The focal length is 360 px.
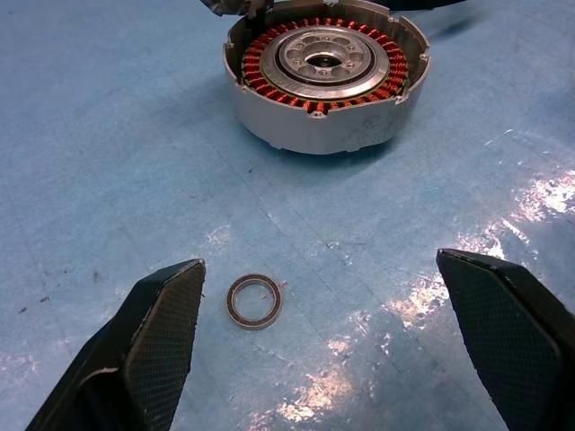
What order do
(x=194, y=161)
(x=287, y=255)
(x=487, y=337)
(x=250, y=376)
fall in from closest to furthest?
(x=487, y=337)
(x=250, y=376)
(x=287, y=255)
(x=194, y=161)

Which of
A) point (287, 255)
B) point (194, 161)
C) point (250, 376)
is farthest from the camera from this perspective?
point (194, 161)

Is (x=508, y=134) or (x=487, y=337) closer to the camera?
(x=487, y=337)

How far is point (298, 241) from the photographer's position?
16.3 centimetres

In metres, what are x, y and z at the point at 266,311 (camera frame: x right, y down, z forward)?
(-0.009, 0.038, 0.146)

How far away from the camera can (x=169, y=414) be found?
0.244ft

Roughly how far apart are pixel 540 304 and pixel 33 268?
183 mm

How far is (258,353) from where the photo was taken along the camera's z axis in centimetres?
13.8

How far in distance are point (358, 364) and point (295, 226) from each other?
65 mm

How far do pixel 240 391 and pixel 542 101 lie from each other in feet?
0.765

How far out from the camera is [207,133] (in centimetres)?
19.6

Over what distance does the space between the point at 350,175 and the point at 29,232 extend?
0.157 meters

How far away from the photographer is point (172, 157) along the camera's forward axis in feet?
0.612

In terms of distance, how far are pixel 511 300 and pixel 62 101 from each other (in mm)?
242

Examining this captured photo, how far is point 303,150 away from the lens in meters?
0.177

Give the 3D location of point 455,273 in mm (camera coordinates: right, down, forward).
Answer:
(45, 15, 94)

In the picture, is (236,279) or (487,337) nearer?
(487,337)

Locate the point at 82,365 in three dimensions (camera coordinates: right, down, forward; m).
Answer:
(-0.035, 0.025, 0.060)

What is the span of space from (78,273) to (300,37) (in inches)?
6.41

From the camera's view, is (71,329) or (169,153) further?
(169,153)

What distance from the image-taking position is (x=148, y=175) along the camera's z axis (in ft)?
0.592

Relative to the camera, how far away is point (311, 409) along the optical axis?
0.418 ft

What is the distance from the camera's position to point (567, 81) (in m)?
0.221
